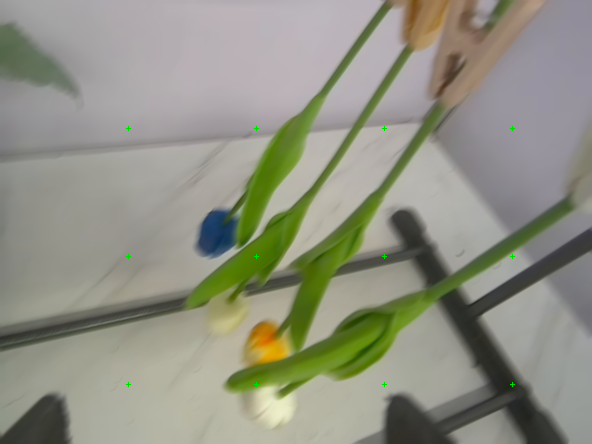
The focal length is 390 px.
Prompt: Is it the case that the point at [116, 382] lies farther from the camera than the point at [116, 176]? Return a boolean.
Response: False

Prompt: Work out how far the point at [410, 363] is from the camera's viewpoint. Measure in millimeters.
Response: 508 mm

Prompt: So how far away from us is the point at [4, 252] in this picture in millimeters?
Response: 377 mm

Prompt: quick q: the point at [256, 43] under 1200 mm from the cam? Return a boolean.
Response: True

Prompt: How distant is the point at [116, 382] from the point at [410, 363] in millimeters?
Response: 338 mm

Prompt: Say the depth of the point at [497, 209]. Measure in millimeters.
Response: 801 mm

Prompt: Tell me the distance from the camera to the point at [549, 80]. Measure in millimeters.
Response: 695 mm

